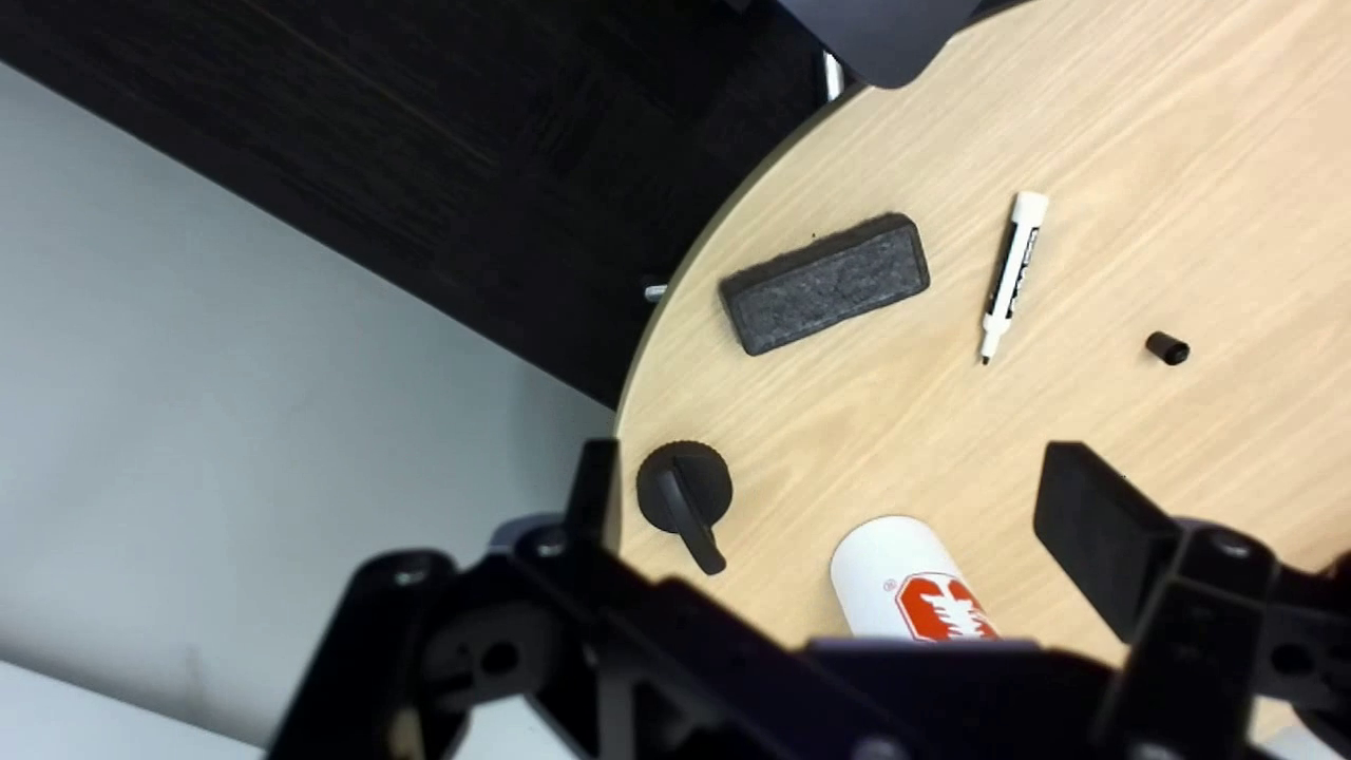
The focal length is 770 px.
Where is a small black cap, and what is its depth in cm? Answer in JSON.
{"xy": [1165, 346], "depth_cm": 53.7}
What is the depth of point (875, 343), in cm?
53.1
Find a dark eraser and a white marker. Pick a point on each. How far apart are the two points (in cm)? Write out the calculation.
Dark eraser: pixel (860, 270), depth ~ 47.7 cm
White marker: pixel (1029, 204), depth ~ 48.7 cm
Offset across the image ~ 11.6 cm
Depth offset = 48.7 - 47.7 = 1.0 cm
Distance = sqrt(offset across the image**2 + depth offset**2) = sqrt(11.6**2 + 1.0**2) = 11.6 cm
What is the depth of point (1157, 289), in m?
0.54
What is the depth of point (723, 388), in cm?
53.6
